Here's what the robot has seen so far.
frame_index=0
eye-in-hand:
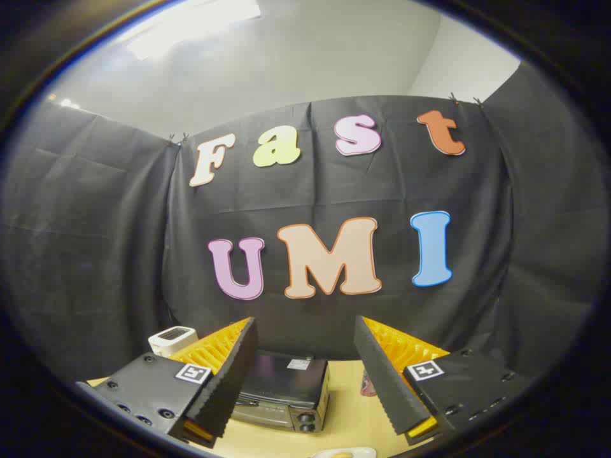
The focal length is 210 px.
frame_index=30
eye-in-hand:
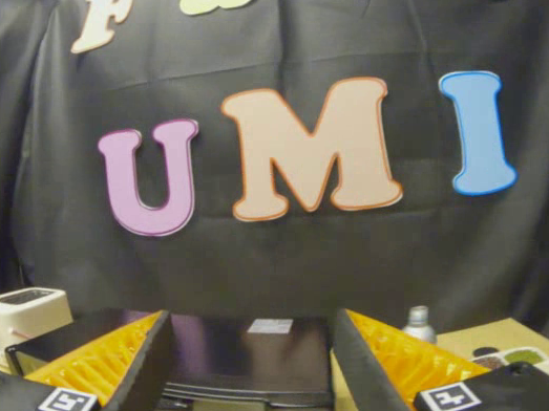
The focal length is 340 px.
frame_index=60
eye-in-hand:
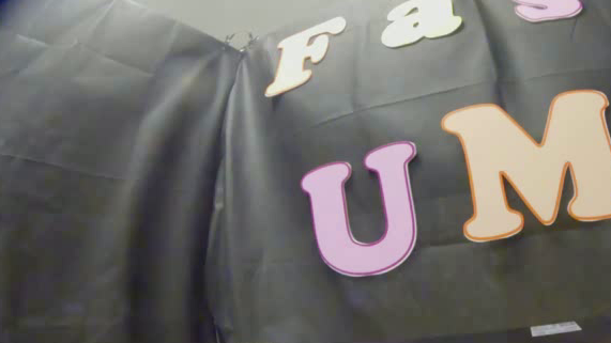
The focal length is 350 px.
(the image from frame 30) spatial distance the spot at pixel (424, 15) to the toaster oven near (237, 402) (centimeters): 88.9
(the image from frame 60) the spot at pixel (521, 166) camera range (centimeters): 56.7
